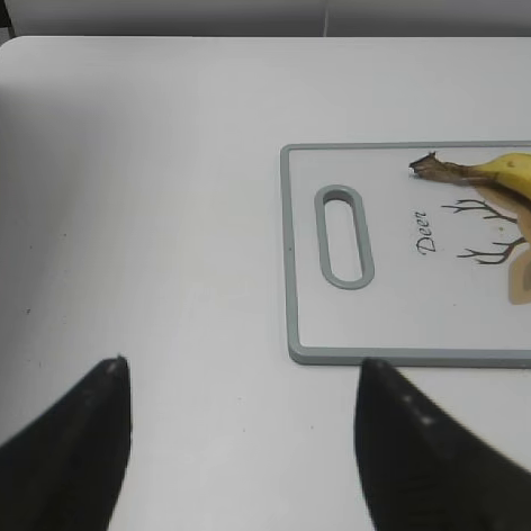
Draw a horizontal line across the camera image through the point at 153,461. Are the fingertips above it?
yes
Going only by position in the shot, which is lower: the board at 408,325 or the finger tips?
the finger tips
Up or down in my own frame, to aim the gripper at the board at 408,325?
down
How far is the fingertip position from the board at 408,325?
~0.30 m
